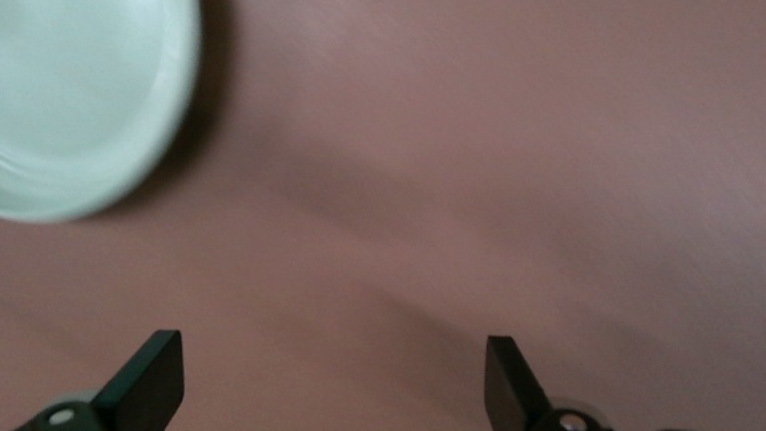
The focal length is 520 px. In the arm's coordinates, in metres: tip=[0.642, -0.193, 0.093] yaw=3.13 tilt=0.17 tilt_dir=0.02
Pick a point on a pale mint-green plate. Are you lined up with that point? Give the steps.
Pale mint-green plate: at (68, 64)
Where the gripper would land: (380, 274)
Error right in the image ≈ -0.163 m
Error up in the image ≈ 0.110 m
Image right, in the arm's axes = (cos(yaw), sin(yaw)) = (cos(3.13), sin(3.13)) = (-1.000, 0.012)
Image up, in the arm's axes = (-sin(yaw), cos(yaw)) = (-0.012, -1.000)
Move = error right * image right + error up * image up = -0.163 * (-1.000, 0.012) + 0.110 * (-0.012, -1.000) = (0.162, -0.112) m
Goal = tip + move = (0.642, -0.193) + (0.162, -0.112) = (0.804, -0.305) m
Length of the move = sqrt(0.162^2 + (-0.112)^2) = 0.197 m
Lined up (within 0.02 m)? 0.197 >= 0.02, so no
